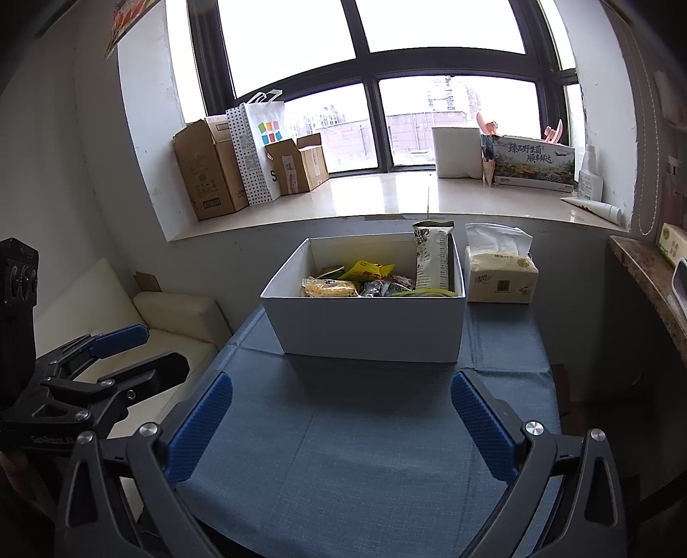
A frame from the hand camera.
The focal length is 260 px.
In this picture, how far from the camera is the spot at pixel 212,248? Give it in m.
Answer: roughly 0.783 metres
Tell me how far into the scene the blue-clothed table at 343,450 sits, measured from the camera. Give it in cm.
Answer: roughly 28.5 centimetres
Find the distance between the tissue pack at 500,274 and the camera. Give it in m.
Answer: roughly 0.398 metres
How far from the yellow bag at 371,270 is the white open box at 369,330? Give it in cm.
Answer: roughly 12.5 centimetres
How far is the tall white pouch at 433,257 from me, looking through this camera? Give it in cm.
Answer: roughly 41.0 centimetres
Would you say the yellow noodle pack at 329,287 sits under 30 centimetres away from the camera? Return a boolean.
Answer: false
